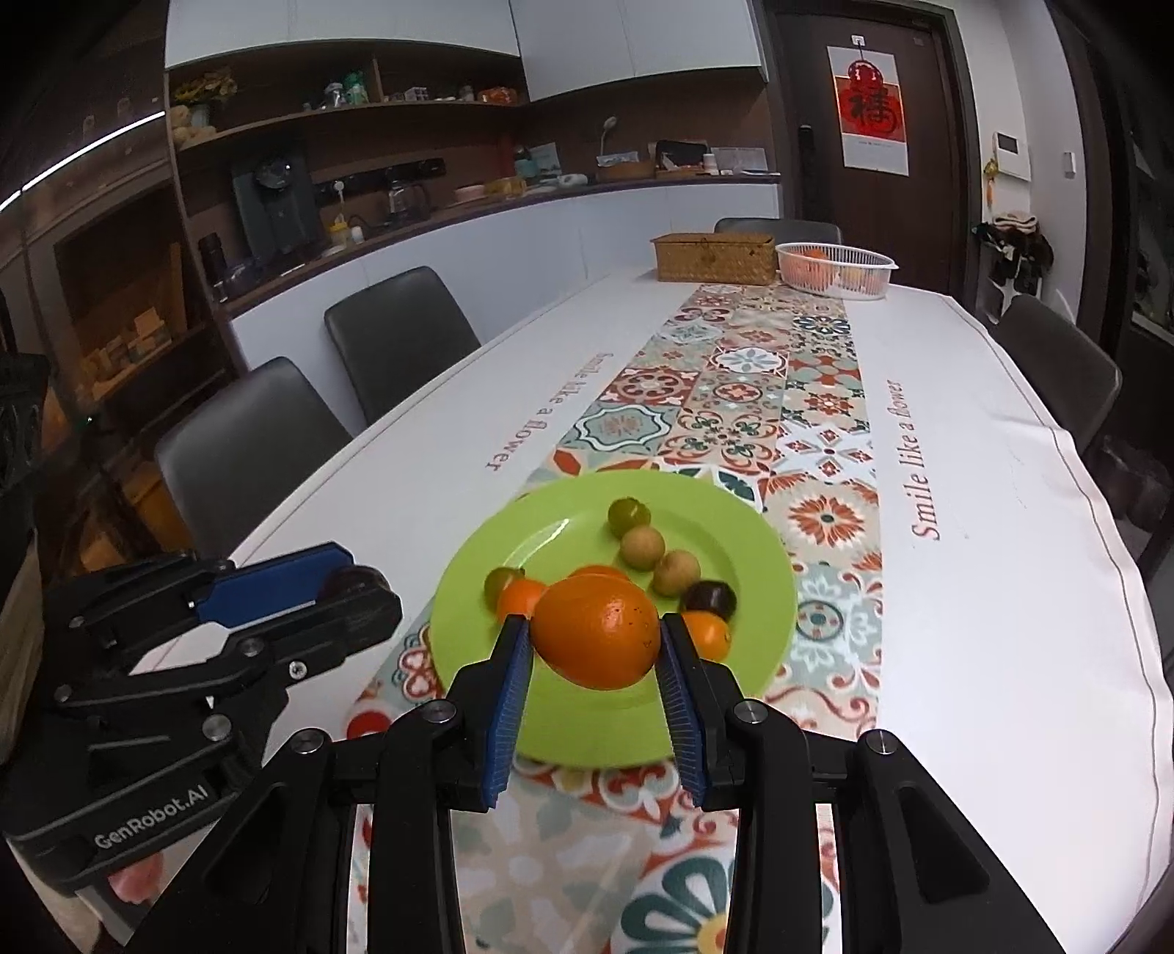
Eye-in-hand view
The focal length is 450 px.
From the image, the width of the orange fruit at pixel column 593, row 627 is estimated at 3.3 cm.
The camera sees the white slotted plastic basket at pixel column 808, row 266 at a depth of 73.1 cm.
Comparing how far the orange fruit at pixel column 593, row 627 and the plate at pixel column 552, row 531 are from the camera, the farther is the plate.
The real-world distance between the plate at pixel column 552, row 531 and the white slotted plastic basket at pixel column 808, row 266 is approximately 78.3 cm.
